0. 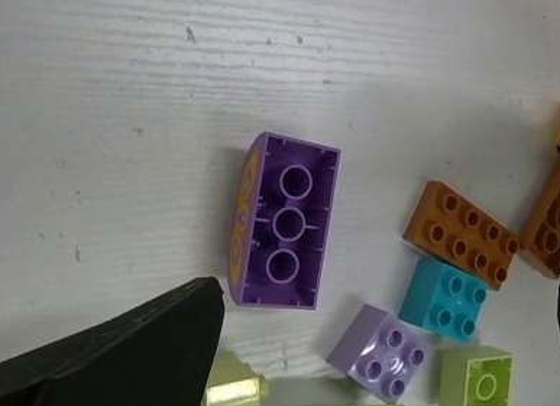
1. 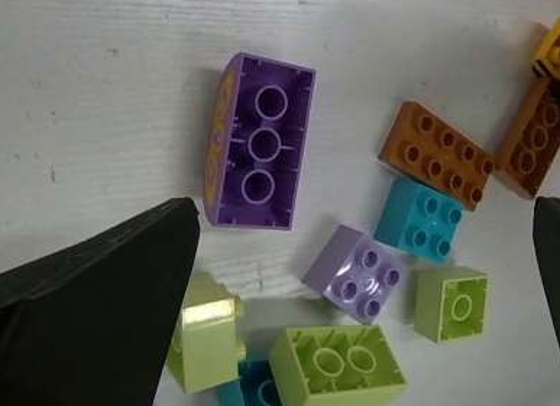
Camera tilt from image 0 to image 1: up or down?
down
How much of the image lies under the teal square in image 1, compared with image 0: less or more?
more
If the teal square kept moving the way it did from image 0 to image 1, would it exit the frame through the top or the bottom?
the top
